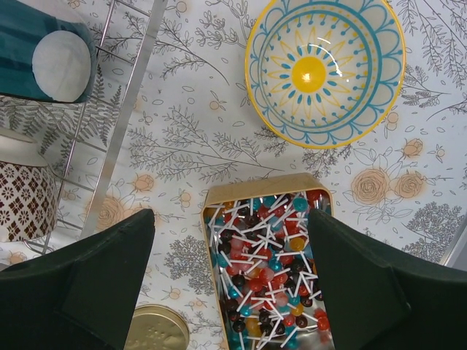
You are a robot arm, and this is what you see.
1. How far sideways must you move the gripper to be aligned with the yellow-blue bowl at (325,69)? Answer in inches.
About 3.2 in right.
